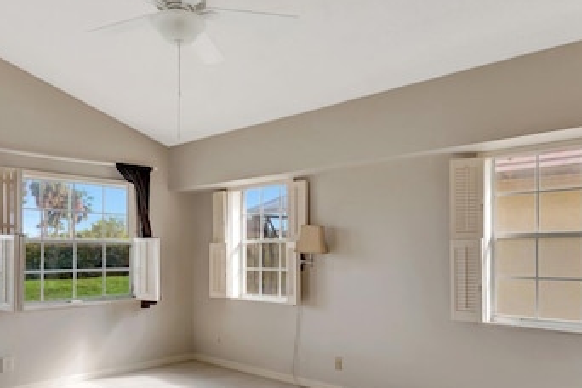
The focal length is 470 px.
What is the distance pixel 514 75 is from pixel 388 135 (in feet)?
3.44

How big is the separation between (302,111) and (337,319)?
2075 mm

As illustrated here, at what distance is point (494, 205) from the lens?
12.7 feet

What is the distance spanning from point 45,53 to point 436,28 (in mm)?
3435

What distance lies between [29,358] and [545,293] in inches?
189

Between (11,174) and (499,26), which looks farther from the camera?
(11,174)

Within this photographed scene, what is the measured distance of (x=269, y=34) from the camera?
149 inches

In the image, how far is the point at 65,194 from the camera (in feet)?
17.0

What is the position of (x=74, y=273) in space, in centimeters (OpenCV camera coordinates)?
(-238, 89, 513)

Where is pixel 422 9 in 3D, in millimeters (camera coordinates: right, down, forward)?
(851, -1161, 3247)

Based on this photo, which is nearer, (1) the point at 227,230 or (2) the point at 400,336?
(2) the point at 400,336

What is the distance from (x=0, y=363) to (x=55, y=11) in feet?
10.6

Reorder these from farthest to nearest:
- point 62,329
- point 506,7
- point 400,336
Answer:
1. point 62,329
2. point 400,336
3. point 506,7

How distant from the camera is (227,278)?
221 inches

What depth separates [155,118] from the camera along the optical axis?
17.8ft

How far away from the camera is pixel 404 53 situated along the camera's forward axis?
3724 mm

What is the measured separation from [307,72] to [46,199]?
120 inches

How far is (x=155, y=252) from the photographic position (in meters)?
5.46

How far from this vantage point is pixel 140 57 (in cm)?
434

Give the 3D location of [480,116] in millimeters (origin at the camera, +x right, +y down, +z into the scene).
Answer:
(1418, -553, 3647)

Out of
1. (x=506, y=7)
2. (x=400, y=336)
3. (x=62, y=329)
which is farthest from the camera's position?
(x=62, y=329)

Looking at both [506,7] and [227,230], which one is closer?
[506,7]

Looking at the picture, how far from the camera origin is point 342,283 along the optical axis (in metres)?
4.59
